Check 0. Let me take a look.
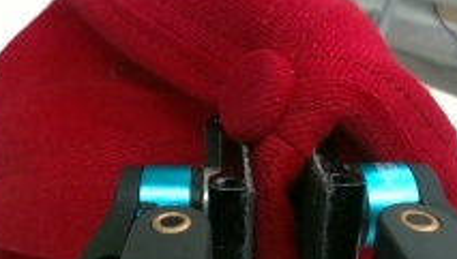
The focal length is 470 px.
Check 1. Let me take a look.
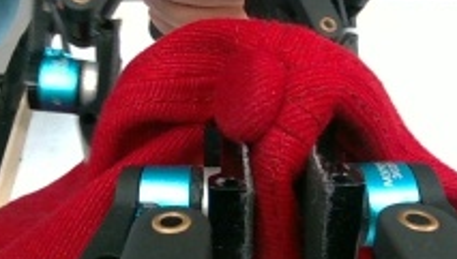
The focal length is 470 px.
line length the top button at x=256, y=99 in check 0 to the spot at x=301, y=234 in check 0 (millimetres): 28
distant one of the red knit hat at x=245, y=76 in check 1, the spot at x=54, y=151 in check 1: spot at x=54, y=151 in check 1
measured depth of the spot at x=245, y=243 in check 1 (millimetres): 81
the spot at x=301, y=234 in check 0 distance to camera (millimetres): 91
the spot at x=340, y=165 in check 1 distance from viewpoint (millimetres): 84
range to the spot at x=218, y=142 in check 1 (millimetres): 94
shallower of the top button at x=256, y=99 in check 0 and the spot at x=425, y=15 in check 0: top button at x=256, y=99 in check 0
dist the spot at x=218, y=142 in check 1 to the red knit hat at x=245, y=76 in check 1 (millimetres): 15
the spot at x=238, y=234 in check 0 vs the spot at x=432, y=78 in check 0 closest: spot at x=238, y=234 in check 0
